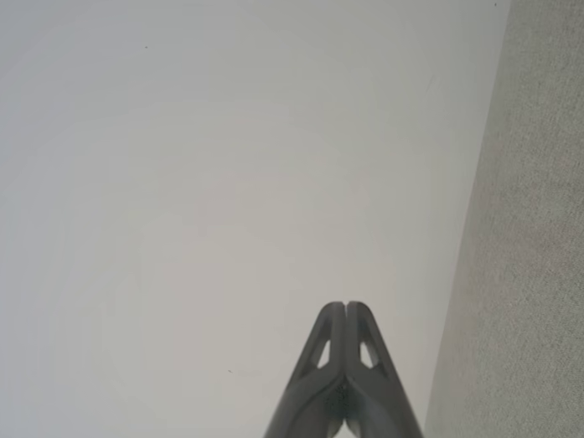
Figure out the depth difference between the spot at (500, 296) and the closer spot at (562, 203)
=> Roughly 8.1 centimeters.
